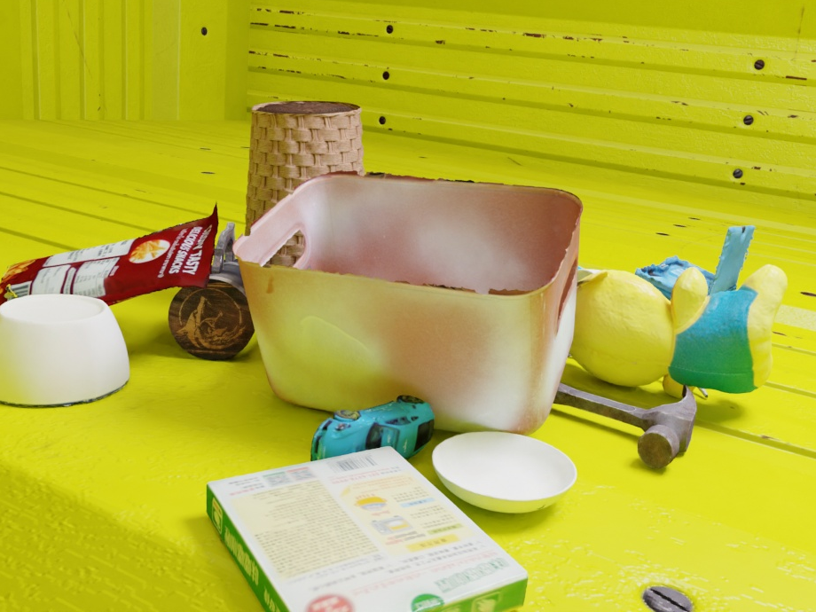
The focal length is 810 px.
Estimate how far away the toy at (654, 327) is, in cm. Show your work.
Edge pixels: (573, 334), (772, 330)
True size ≈ 19.3 cm
Size in pixels = √((772 − 573)² + (334 − 330)²) = 199 px
Distance = focal length × true size ÷ size in pixels = 810 × 19.3 ÷ 199 = 78.6 cm
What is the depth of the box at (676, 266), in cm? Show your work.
Edge pixels: (640, 277), (754, 226)
True size ≈ 14.9 cm
Size in pixels = √((754 − 640)² + (277 − 226)²) = 125 px
Distance = focal length × true size ÷ size in pixels = 810 × 14.9 ÷ 125 = 96.6 cm
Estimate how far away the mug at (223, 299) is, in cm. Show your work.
Edge pixels: (220, 233), (242, 351)
True size ≈ 11.9 cm
Size in pixels = √((242 − 220)² + (351 − 233)²) = 120 px
Distance = focal length × true size ÷ size in pixels = 810 × 11.9 ÷ 120 = 80.3 cm
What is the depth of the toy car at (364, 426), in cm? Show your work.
Edge pixels: (314, 432), (434, 429)
True size ≈ 8.8 cm
Size in pixels = √((434 − 314)² + (432 − 429)²) = 120 px
Distance = focal length × true size ÷ size in pixels = 810 × 8.8 ÷ 120 = 59.4 cm
